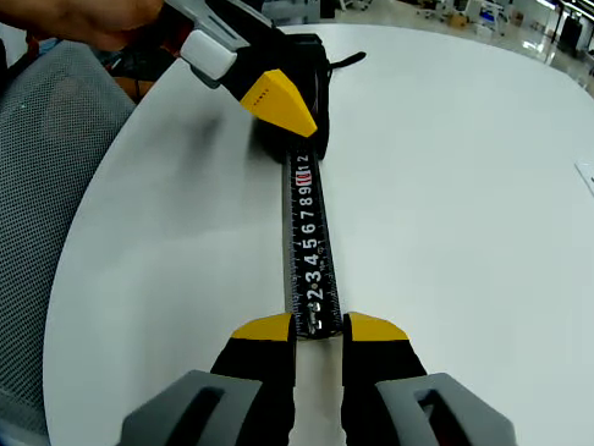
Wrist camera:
Side to side, the width of the tape measure is about 2.2 centimeters.
The camera's distance to the tape measure comes out to 11.9 centimeters.
